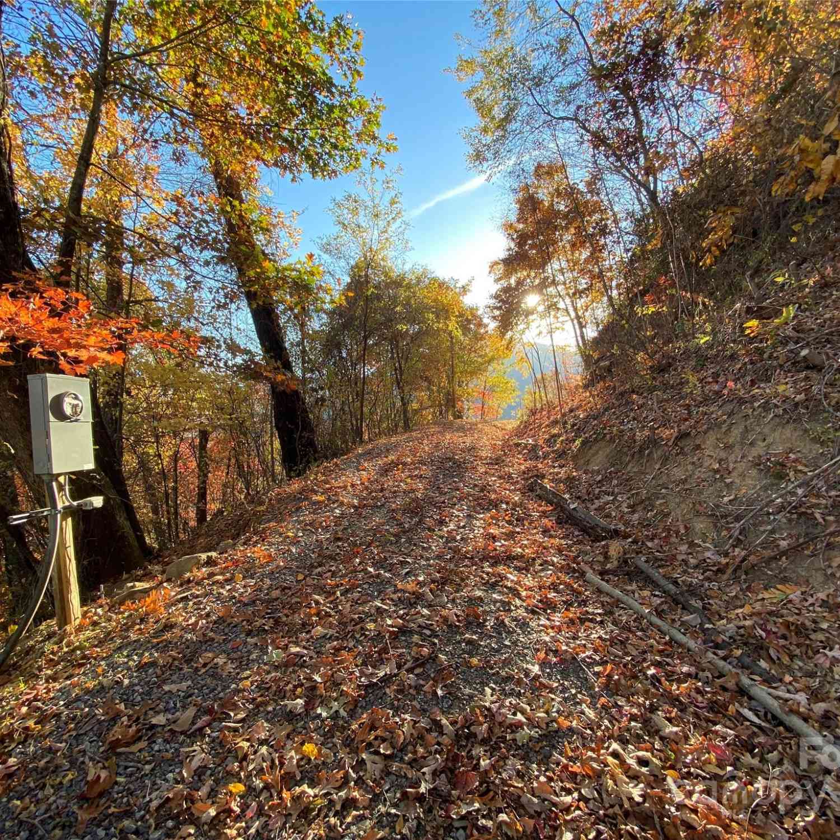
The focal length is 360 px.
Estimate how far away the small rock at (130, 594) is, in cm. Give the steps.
Edge pixels: (113, 598), (154, 585)
Actual size ≈ 36.8 cm
Apparent size = √((154 - 113)² + (598 - 585)²) = 43 px
Distance from the camera = focal length · actual size / apparent size = 360 · 36.8 / 43 = 308.1 cm
